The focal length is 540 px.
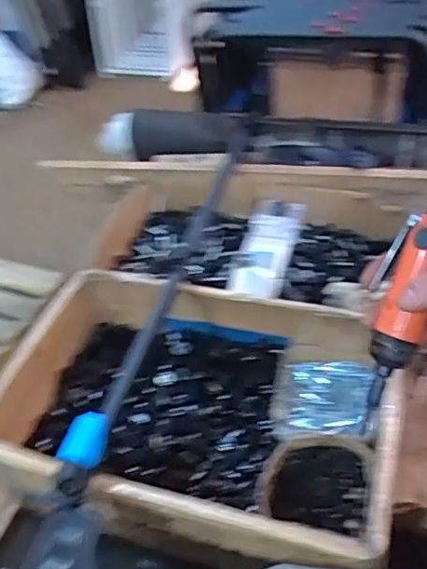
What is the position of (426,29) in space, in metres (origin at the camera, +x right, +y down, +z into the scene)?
(0.421, -0.505, 1.064)

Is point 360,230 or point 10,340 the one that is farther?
point 10,340

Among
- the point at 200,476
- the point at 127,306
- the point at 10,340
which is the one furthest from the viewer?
the point at 10,340

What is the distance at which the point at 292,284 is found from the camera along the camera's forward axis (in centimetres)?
100.5

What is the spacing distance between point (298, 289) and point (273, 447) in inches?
12.32

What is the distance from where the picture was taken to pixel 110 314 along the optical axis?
3.233 feet

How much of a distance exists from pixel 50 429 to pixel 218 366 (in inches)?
10.84

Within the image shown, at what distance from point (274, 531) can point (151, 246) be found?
69.3 cm

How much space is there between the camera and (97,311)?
0.98 m

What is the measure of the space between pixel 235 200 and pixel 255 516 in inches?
26.84

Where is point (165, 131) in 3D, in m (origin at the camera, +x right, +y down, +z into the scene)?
(-0.112, -0.355, 1.244)

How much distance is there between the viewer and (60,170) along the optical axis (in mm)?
1204

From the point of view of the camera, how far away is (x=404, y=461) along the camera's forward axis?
83.6 centimetres

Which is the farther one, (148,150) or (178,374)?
(148,150)

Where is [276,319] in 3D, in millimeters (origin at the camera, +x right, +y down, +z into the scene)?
(100, 56, 866)

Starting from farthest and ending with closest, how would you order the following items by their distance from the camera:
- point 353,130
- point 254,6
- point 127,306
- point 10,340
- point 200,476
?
point 10,340 → point 254,6 → point 353,130 → point 127,306 → point 200,476

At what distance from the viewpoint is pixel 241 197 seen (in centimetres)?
111.4

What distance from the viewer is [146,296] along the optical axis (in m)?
0.98

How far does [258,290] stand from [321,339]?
0.566 ft

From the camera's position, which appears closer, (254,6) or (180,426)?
(180,426)

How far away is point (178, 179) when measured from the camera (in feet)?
3.76

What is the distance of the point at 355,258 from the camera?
1.05 metres

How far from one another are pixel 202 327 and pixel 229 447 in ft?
0.68
